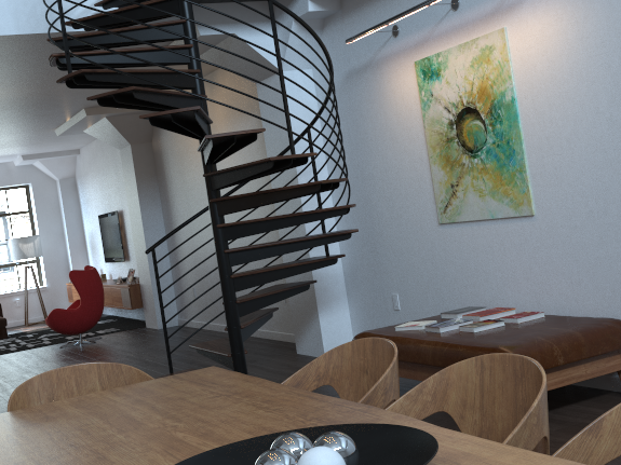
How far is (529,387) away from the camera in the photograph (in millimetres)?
2581

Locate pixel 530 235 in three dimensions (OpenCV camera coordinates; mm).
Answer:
(1399, 20, 6059)

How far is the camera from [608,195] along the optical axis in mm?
5375

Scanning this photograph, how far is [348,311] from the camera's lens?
8520 millimetres

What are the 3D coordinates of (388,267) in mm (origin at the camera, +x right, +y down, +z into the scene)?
(631, 278, 7770)

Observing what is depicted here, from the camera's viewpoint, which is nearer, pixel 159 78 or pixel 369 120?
pixel 159 78

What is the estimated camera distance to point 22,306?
697 inches

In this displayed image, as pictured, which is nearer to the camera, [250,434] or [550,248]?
[250,434]

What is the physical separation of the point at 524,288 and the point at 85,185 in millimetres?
12286

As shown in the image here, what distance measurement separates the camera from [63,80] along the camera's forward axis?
632 cm

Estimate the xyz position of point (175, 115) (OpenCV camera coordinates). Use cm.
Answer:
(-85, -74, 604)

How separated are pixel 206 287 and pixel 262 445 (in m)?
9.83

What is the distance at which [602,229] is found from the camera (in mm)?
5465

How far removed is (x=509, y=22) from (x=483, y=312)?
6.05 feet

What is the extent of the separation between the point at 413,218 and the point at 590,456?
520 centimetres

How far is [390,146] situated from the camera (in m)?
7.45

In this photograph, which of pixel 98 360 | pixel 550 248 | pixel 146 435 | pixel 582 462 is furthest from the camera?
pixel 98 360

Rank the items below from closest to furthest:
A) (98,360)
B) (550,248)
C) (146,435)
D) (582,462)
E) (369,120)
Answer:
(582,462) < (146,435) < (550,248) < (369,120) < (98,360)

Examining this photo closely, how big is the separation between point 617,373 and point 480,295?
1324mm

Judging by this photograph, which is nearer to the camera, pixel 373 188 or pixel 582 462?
pixel 582 462

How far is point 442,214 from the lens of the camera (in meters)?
6.92

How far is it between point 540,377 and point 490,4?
4.05m

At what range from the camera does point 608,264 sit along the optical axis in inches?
215
